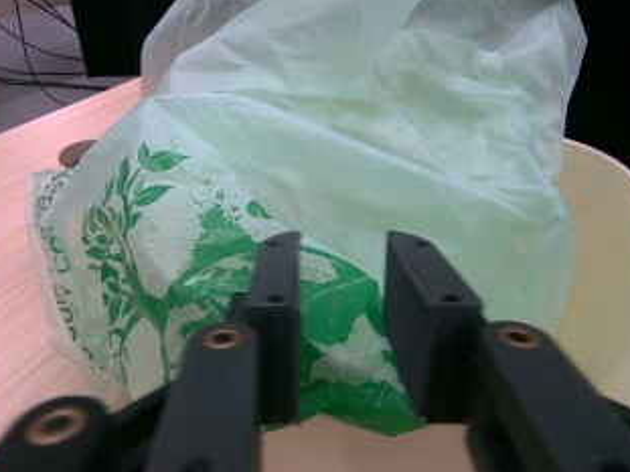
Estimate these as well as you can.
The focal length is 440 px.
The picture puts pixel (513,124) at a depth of 183 millimetres.
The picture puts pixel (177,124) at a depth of 161 millimetres.
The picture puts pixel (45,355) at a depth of 245 millimetres.
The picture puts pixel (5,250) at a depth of 295 millimetres.
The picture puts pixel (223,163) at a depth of 155 millimetres.
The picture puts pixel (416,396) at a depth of 83 millimetres.
